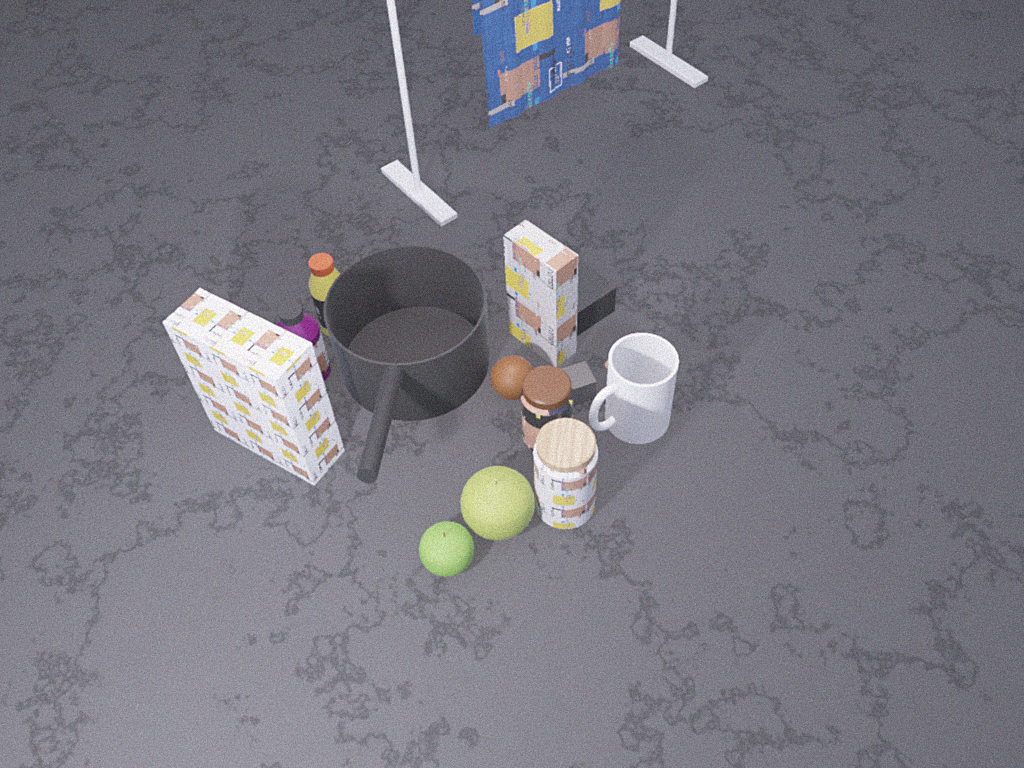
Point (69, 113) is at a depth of 165 cm.
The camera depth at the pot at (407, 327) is 132 cm.
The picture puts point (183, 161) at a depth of 156 cm.
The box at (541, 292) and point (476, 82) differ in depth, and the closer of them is the box at (541, 292).
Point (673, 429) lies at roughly 120 cm from the camera.
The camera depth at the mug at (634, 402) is 113 cm.
